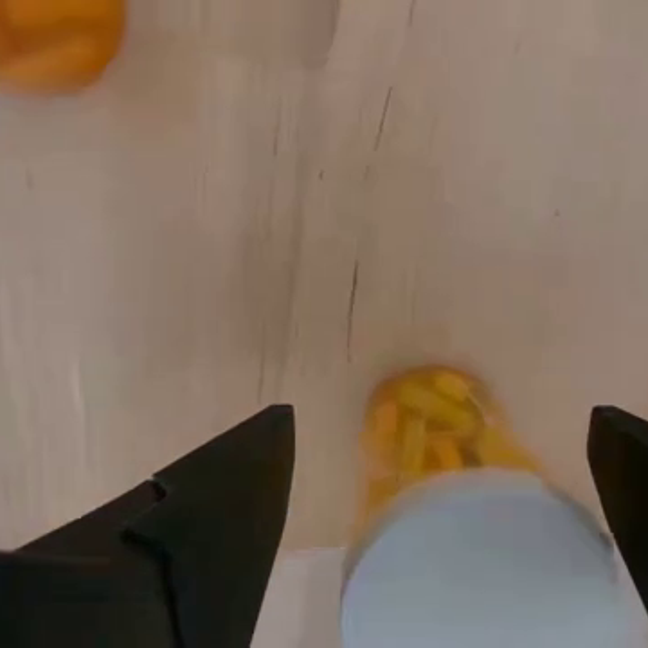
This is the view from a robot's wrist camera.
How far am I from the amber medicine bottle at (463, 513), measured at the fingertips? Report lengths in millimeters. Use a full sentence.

From the fingertips, the distance to the amber medicine bottle at (463, 513) comes to 28 mm.

